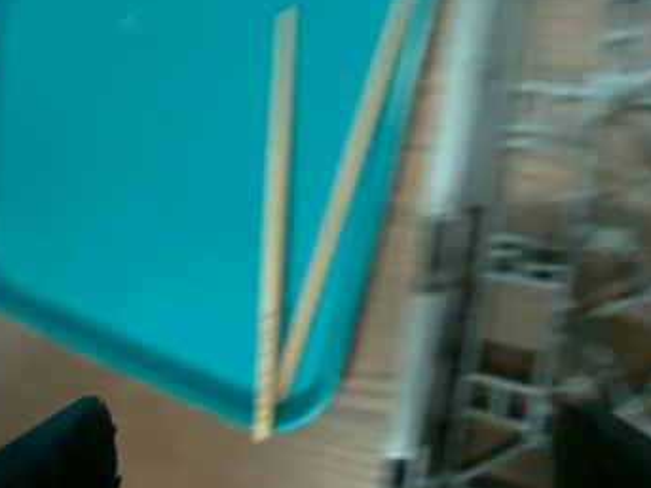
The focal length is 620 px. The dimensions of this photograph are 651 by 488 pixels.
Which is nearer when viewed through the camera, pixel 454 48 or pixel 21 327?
pixel 454 48

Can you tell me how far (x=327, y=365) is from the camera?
35.2 cm

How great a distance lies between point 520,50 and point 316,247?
0.487ft

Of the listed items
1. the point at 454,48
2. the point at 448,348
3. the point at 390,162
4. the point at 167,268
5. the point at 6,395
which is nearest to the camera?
the point at 454,48

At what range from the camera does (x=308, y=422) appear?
36.7 cm

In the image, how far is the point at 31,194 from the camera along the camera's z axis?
0.43 metres

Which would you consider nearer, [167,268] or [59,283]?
[167,268]

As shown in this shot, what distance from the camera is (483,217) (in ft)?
0.96

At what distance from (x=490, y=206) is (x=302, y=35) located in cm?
13.7

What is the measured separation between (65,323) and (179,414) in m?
0.10

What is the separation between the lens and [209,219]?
1.218 feet

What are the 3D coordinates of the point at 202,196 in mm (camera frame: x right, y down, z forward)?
(-74, -29, 371)

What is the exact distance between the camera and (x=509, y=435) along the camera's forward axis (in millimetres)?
313

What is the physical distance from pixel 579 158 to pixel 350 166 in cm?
11.5

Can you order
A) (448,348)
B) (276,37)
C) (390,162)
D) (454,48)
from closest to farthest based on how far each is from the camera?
(454,48), (448,348), (390,162), (276,37)

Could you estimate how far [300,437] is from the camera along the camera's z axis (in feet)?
1.22

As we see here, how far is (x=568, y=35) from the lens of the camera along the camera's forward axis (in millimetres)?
272

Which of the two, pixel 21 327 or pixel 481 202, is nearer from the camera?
pixel 481 202

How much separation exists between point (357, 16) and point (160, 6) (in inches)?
5.00

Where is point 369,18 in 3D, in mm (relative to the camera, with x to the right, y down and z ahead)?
(23, -118, 315)

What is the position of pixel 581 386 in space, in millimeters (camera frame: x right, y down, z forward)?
(123, 68, 298)

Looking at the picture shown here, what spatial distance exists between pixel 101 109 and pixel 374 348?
0.23 metres

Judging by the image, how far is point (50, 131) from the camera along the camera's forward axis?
0.41 metres
